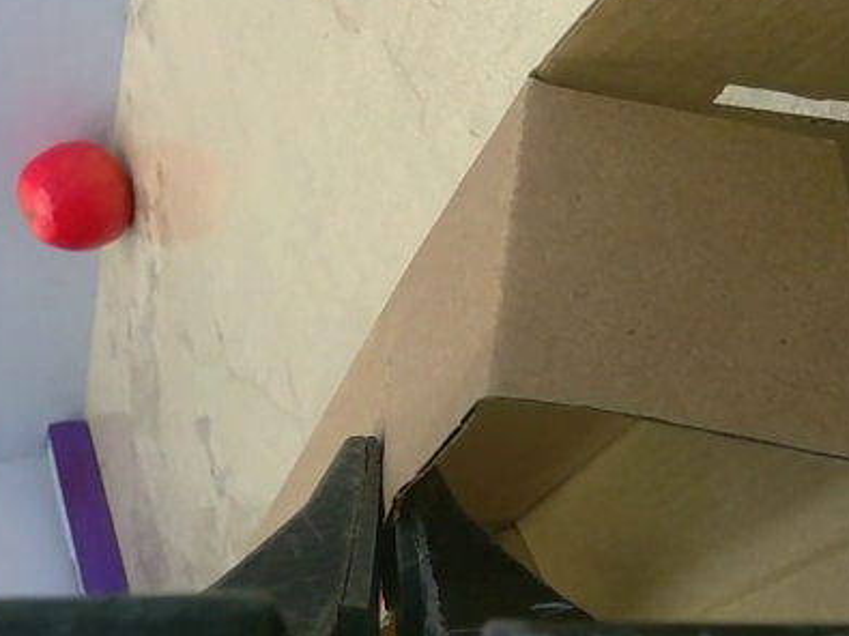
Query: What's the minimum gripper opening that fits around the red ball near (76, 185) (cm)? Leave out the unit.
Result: 7.7
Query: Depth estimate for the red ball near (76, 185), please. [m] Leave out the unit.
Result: 0.579
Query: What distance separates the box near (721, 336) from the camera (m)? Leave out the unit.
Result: 0.098
